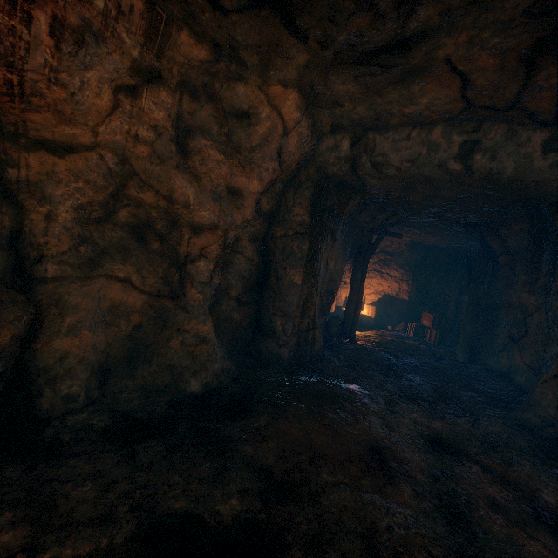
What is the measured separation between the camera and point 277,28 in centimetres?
308

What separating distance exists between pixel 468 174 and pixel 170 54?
17.8 feet

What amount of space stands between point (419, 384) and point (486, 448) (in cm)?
246

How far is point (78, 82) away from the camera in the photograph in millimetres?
3002

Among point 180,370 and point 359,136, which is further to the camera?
point 359,136

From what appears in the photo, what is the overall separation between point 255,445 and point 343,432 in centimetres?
126

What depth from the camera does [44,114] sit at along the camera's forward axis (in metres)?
2.97

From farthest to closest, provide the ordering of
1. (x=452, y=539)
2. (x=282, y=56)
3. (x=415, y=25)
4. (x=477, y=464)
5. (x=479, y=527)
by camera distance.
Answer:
(x=477, y=464), (x=282, y=56), (x=415, y=25), (x=479, y=527), (x=452, y=539)

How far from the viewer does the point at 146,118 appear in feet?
12.6

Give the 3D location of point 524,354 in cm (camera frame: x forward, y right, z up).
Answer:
(751, 660, -203)

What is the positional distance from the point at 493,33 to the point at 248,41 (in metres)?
2.83

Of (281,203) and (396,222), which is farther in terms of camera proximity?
(396,222)

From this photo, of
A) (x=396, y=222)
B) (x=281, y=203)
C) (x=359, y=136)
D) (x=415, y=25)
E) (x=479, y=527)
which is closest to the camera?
(x=479, y=527)

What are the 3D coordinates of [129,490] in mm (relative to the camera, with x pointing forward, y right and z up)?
(2441, -1308, -1850)

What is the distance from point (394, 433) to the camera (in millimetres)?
4047

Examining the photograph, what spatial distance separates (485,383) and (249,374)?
23.0 feet

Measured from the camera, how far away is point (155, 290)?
4.83 m

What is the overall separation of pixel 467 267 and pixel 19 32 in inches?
519

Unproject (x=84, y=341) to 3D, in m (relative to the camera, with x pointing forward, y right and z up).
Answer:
(3.60, -2.51, -0.80)

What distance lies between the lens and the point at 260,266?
6.95m

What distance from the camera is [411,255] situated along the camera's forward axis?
544 inches

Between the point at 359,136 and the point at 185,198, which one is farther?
the point at 359,136

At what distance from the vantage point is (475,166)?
5184 mm
